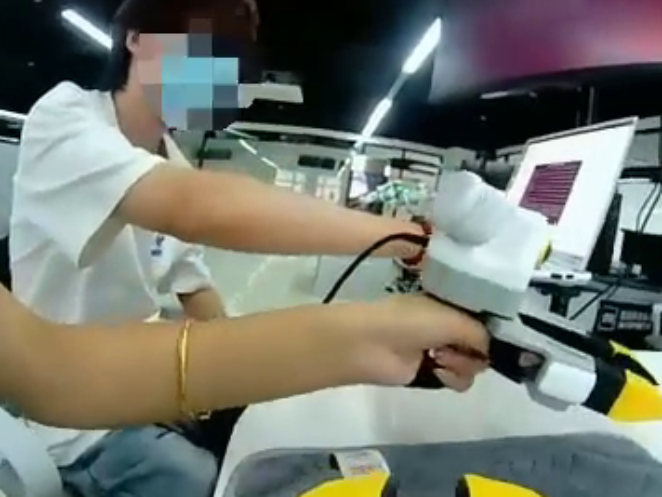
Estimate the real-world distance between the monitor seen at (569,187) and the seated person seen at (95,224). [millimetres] Roughly 651 millimetres.
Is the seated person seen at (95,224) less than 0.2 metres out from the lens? no
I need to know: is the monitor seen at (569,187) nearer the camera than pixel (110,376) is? no
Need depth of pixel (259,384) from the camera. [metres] Estimated at 0.219 metres.
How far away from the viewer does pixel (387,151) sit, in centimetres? Approximately 559.9 centimetres.
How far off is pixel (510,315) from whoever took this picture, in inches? Close to 8.1 inches.
